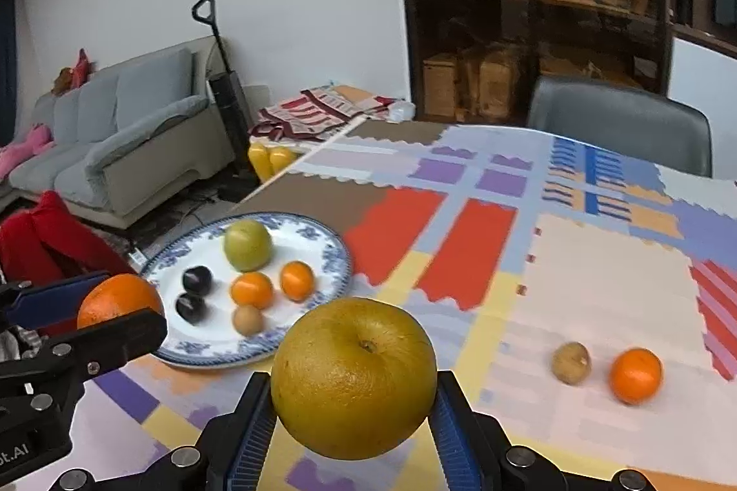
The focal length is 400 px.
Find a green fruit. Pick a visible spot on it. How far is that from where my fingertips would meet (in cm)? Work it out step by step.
Where the fingertips would meet: pixel (355, 384), depth ≈ 12.9 cm
Green fruit: pixel (248, 243), depth ≈ 35.7 cm
Forward = object depth - fingertip depth = 35.7 - 12.9 = 22.8 cm
Right of the fingertips ≈ -9.7 cm
Down from the fingertips ≈ -6.5 cm
Total distance = sqrt(forward^2 + right^2 + down^2) = sqrt(22.8^2 + (-9.7)^2 + (-6.5)^2) = 25.6 cm
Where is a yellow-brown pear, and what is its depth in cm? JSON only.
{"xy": [354, 386], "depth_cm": 9.1}
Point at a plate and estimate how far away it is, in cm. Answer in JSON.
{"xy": [327, 250], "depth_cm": 37.8}
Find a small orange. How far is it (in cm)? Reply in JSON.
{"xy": [635, 375], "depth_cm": 20.5}
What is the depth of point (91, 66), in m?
2.430
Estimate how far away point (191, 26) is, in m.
1.803
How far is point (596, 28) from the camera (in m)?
0.878
